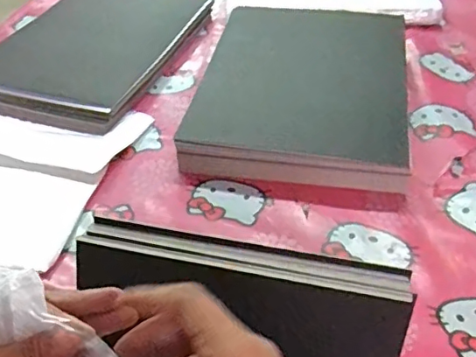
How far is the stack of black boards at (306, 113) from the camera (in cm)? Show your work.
Edges: (173, 138), (408, 138)
Real size ~ 30.9 cm
Size in the image = 408 - 173 = 235 px
Focal length ~ 550 px
Depth = focal length * real size / size in the image = 550 * 30.9 / 235 = 72.3 cm
